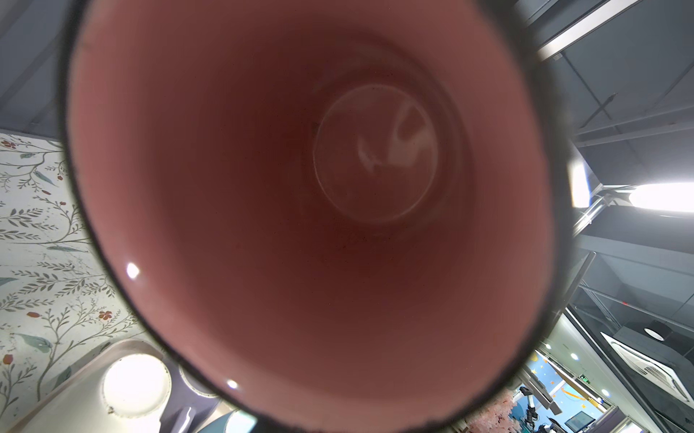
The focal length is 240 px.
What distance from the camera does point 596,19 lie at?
1365 millimetres

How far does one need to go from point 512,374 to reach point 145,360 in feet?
0.943

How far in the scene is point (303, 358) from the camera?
56mm

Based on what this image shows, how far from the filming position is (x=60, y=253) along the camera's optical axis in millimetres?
333

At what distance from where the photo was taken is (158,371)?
0.218 m

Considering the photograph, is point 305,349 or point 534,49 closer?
point 534,49

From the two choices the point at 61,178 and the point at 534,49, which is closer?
the point at 534,49

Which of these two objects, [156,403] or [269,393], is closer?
[269,393]

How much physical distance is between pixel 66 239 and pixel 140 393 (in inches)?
12.00

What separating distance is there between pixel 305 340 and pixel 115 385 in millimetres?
230

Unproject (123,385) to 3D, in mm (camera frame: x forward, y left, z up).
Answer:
(192, 177, -125)

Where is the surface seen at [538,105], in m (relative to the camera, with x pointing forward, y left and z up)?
(0.040, -0.031, 0.017)

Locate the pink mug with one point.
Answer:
(300, 225)

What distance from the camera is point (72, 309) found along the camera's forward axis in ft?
0.977

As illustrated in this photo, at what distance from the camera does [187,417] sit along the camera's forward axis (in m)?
0.240

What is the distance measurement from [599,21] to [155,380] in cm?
227.3

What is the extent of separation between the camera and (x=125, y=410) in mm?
183

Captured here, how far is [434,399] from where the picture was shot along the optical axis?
0.044 m
